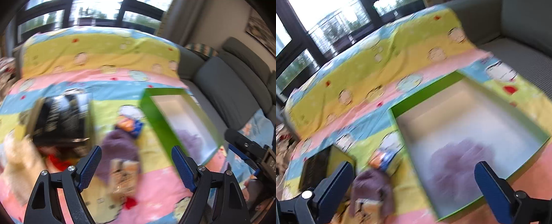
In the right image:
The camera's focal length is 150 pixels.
Q: I'd like the distance from the camera to the spot at pixel (405, 131).
1. 37.3 centimetres
2. 19.3 centimetres
A: 1
Q: how far away is the spot at pixel (512, 116) from the spot at pixel (405, 131)
1. 14.6 centimetres
2. 24.7 centimetres
3. 41.7 centimetres
4. 70.3 centimetres
A: 2
Q: Tell me how far it is between the spot at pixel (499, 65) and the spot at pixel (417, 24).
1. 21.7 centimetres
2. 36.0 centimetres
A: 2
Q: If you measured straight from the spot at pixel (428, 68) to the spot at pixel (315, 86) with a ruler, what would you get?
1. 90.6 centimetres
2. 30.5 centimetres
3. 52.5 centimetres
A: 3
Q: checking depth order, the spot at pixel (512, 116) or the spot at pixel (417, 24) nearer the camera?
1. the spot at pixel (417, 24)
2. the spot at pixel (512, 116)
A: 2
Q: Distance from camera to the spot at pixel (315, 86): does it exceed 30 centimetres?
1. No
2. Yes
A: 2
Q: How much farther from the viewer is the spot at pixel (428, 68) than the spot at pixel (499, 65)?
1. 7.6 centimetres
2. 13.7 centimetres
A: 2
Q: At what distance from the camera does the spot at pixel (432, 210) appear?
1. 16.0 centimetres
2. 31.0 centimetres
3. 8.2 centimetres
4. 60.1 centimetres
A: 1
